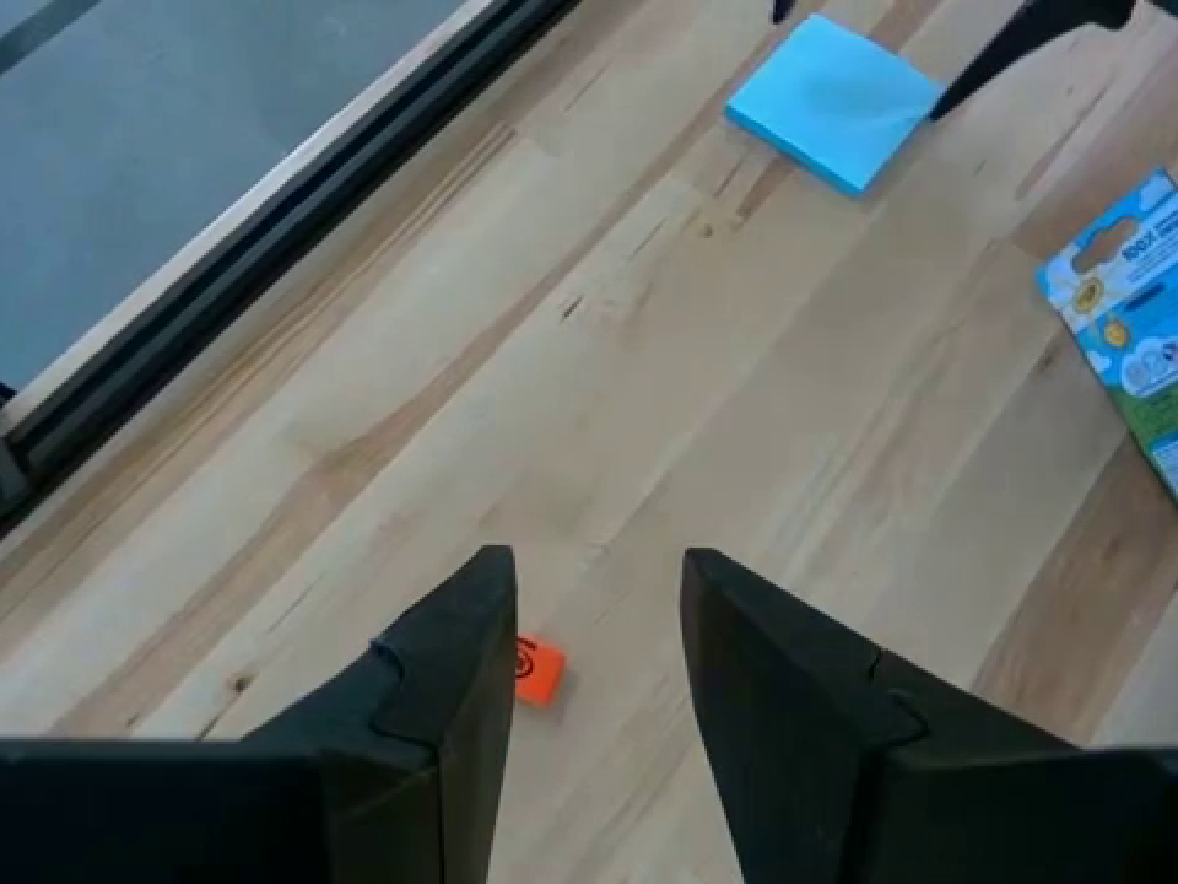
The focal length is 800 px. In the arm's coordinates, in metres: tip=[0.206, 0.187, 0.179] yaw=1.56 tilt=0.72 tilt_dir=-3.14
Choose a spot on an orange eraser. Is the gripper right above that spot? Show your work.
Orange eraser: pixel (543, 661)
Spot straight below the gripper: (578, 697)
Gap right in the picture ≈ -0.013 m
Gap up in the picture ≈ 0.013 m
Picture right, in the arm's axes = (cos(yaw), sin(yaw)) = (cos(1.56), sin(1.56)) = (0.011, 1.000)
Picture up, in the arm's axes = (-sin(yaw), cos(yaw)) = (-1.000, 0.011)
Move = gap right × picture right + gap up × picture up = -0.013 × (0.011, 1.000) + 0.013 × (-1.000, 0.011) = (-0.013, -0.013) m
Target = tip + move = (0.206, 0.187) + (-0.013, -0.013) = (0.193, 0.174) m
Length of the move = √((-0.013)² + (-0.013)²) = 0.018 m
Lined up (within 0.02 m)? 0.018 < 0.02, so yes
